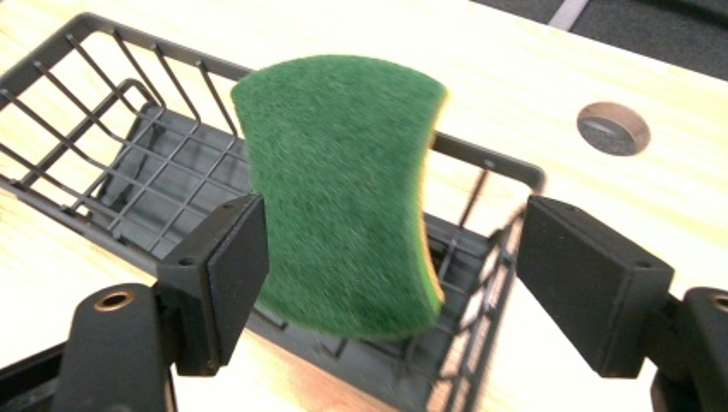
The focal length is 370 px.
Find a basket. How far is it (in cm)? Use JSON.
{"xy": [124, 162], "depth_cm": 22.4}
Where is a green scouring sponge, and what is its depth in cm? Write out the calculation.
Position in the image: (337, 112)
Edges: (338, 55), (338, 333)
Span in pixels = 333 - 55 = 278 px
True span ~ 9.8 cm
Distance = focal length * true span / span in pixels = 370 * 9.8 / 278 = 13.0 cm
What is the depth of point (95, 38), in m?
0.323
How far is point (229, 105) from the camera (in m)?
0.282
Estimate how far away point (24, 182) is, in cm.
18.2
